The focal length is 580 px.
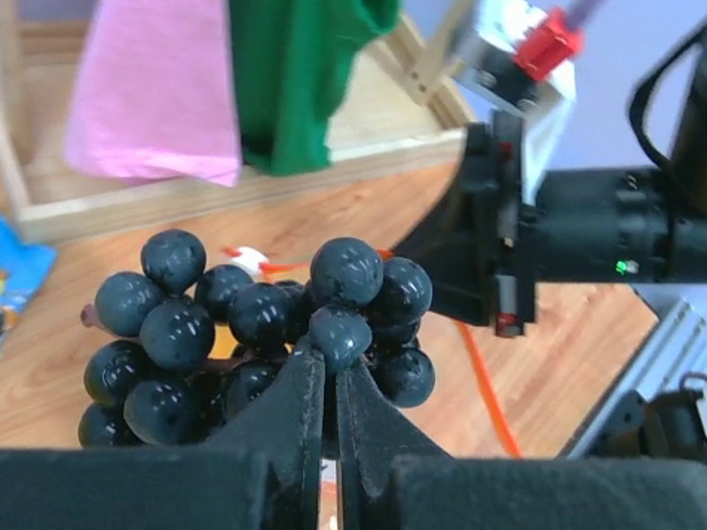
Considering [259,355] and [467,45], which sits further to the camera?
[467,45]

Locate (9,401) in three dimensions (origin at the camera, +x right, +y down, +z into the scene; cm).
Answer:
(-27.8, 11.0, 45.3)

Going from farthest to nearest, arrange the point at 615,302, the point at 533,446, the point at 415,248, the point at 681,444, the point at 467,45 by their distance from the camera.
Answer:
the point at 615,302, the point at 533,446, the point at 681,444, the point at 415,248, the point at 467,45

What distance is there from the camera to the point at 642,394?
72.9cm

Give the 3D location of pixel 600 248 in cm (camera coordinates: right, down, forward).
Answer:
(11.1, -0.7, 26.4)

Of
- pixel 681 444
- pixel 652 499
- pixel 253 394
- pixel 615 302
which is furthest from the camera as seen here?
pixel 615 302

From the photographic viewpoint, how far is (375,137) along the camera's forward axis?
30.04 inches

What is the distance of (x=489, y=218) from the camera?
10.48 inches

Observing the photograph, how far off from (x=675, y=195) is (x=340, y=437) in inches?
8.80

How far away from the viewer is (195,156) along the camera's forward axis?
390 mm

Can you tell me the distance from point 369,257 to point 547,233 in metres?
0.15

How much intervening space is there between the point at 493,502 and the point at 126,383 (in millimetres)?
140

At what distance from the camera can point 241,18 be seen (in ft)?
1.44

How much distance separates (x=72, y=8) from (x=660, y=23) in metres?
0.67

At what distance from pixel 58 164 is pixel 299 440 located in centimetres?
57.7

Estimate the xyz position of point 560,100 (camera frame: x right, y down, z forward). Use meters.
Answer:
(0.079, -0.063, 0.224)

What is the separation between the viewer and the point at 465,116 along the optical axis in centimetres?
78.7

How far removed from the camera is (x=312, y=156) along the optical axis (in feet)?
1.81

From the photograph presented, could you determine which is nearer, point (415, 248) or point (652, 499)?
point (652, 499)

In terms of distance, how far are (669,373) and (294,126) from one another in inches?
23.46

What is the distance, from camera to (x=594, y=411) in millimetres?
687

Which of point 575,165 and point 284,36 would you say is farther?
point 575,165

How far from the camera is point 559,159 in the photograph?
85.1 cm
